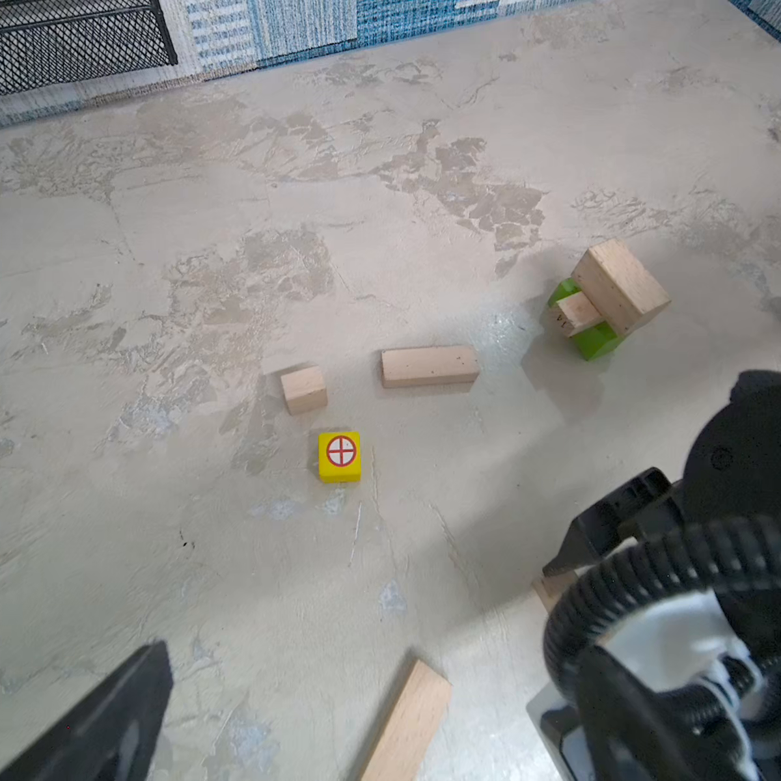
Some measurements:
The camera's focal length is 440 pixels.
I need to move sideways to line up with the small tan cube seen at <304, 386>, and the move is 4.6 cm left.
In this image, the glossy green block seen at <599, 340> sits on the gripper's right.
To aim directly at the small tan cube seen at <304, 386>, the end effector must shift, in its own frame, down.
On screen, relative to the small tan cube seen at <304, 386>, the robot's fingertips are lower.
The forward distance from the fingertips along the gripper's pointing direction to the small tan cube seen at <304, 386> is 21.7 cm.
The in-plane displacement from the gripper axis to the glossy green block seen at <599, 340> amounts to 18.4 cm right and 4.4 cm down.
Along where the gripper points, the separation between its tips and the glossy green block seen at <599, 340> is 25.9 cm.
